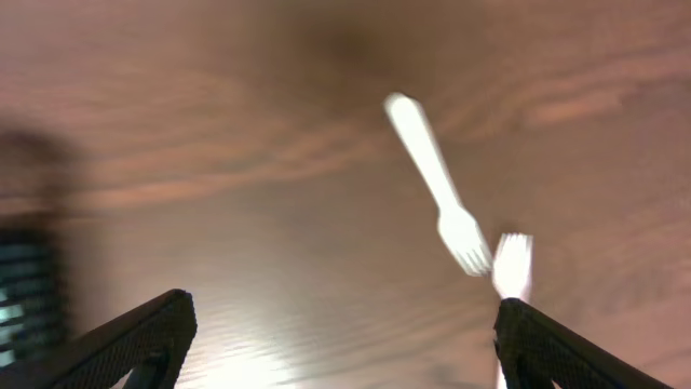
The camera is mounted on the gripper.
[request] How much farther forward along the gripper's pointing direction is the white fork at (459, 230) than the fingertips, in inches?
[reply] 7.3 inches
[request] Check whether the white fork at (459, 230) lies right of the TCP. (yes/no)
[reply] yes
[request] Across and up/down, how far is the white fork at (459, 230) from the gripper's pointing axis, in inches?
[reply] 3.9 inches to the right; 3.2 inches down
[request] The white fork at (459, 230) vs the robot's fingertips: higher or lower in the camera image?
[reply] higher
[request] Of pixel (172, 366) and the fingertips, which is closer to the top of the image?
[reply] the fingertips
